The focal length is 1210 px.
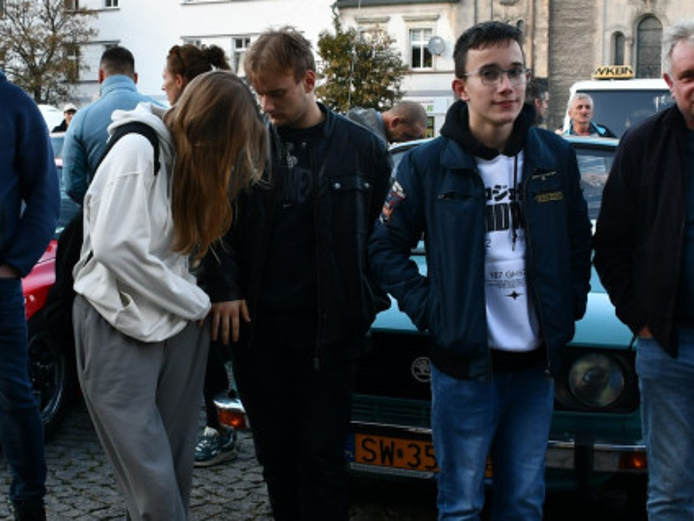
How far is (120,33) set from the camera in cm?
6248

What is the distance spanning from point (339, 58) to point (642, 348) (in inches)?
1852

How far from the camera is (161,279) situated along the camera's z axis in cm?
378

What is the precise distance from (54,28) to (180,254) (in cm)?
5602

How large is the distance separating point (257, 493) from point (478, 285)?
232 centimetres

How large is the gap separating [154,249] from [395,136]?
555 cm

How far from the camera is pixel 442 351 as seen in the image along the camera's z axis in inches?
154

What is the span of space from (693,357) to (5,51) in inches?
2261

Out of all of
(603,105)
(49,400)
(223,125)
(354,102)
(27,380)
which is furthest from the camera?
(354,102)

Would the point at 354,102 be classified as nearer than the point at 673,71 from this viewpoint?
No

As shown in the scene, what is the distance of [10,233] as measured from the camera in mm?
4796

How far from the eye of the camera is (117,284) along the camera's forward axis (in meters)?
3.81

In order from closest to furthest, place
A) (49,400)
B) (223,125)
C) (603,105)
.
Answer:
1. (223,125)
2. (49,400)
3. (603,105)

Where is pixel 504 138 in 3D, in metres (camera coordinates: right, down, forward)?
(0.51, -0.40, 3.98)

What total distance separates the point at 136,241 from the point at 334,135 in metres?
0.80

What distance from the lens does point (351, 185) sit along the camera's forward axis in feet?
13.3

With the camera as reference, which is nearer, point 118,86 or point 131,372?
point 131,372

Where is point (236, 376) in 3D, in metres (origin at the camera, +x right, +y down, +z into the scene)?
(-0.39, 0.41, 4.26)

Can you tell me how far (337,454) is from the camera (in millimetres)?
4146

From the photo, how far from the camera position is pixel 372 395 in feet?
15.6

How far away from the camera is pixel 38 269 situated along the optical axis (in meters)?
6.71

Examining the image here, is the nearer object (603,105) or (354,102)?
(603,105)

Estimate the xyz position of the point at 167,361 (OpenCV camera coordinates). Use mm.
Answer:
(-588, 329, 3938)
